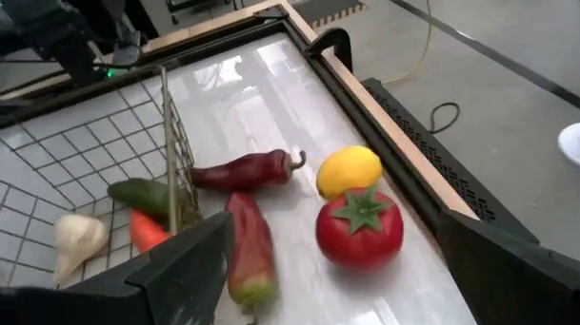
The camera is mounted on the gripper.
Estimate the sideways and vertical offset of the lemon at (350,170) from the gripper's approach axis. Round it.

3cm to the right, 4cm down.

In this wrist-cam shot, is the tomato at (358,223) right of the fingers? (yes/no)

Yes.

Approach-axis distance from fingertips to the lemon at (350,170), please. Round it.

17cm.

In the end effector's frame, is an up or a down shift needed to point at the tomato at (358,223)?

Down.

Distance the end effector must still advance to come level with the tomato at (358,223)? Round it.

10cm.

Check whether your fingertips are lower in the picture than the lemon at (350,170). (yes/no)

Yes.

